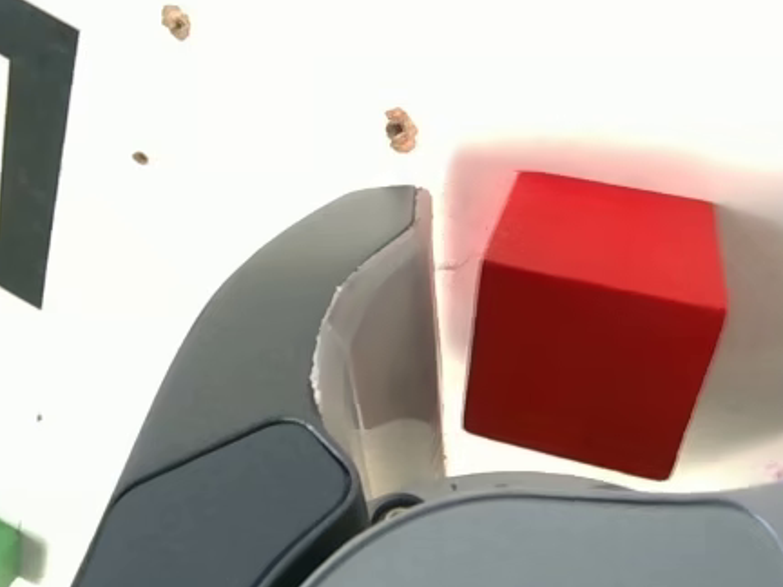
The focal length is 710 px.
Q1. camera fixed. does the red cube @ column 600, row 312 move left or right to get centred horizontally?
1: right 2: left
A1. 2

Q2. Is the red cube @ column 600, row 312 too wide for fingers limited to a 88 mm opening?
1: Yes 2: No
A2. 2

